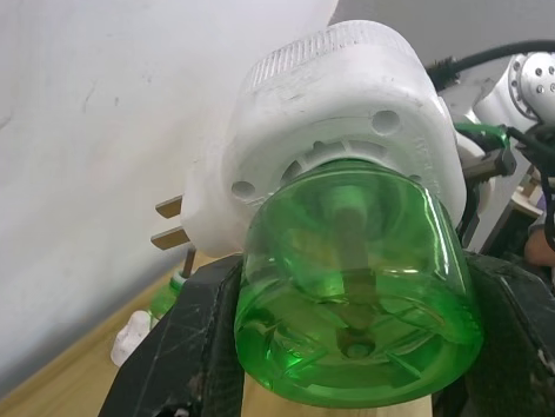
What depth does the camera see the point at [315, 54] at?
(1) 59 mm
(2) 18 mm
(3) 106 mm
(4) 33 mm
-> 3
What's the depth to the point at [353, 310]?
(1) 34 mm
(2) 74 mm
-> 2
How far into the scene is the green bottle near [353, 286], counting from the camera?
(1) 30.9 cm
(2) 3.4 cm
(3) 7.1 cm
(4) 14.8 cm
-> 3
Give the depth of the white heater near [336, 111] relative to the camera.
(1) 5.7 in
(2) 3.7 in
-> 2
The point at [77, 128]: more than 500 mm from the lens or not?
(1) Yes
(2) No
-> 2
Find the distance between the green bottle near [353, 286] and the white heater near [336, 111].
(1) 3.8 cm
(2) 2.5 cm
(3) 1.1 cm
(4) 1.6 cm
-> 1
